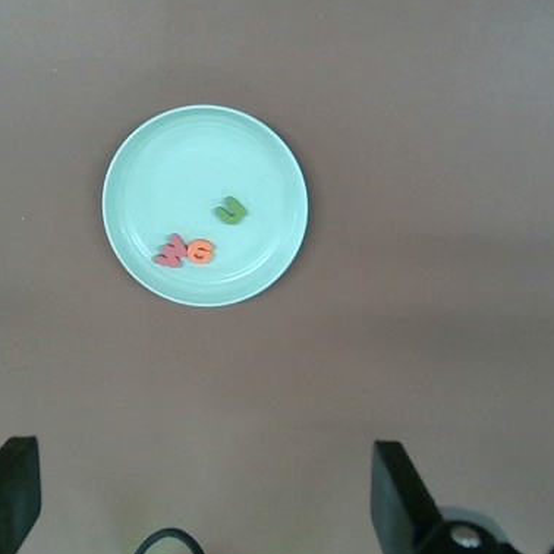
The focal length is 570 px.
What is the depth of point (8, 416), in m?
0.638
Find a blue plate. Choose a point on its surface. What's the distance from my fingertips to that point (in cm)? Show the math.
Where the fingertips would meet: at (211, 453), depth ~ 16.4 cm
Blue plate: at (191, 157), depth ~ 55.2 cm
Forward = object depth - fingertip depth = 55.2 - 16.4 = 38.8 cm
Right of the fingertips ~ -4.5 cm
Down from the fingertips ~ -14.7 cm
Straight-line distance = sqrt(forward**2 + right**2 + down**2) = sqrt(38.8**2 + (-4.5)**2 + (-14.7)**2) = 41.7 cm
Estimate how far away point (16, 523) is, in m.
0.134
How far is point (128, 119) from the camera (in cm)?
54.9
